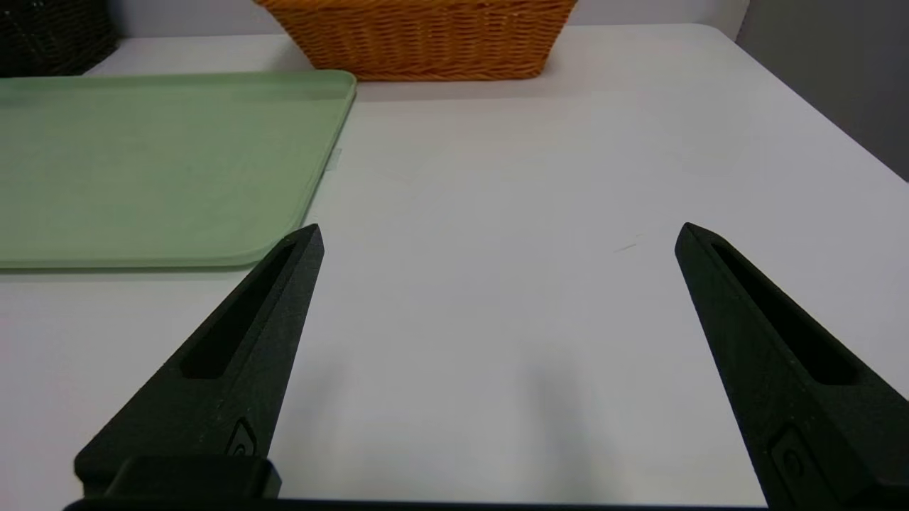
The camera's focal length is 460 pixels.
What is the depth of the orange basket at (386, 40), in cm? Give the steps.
Actual size ~ 23.5 cm
Opposite edges: (293, 40), (554, 40)
Size in the image = 554 - 293 = 261 px
Distance = focal length * actual size / size in the image = 460 * 23.5 / 261 = 41.4 cm
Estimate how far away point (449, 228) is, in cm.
28.6
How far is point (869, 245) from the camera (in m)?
0.265
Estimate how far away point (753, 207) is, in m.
0.293
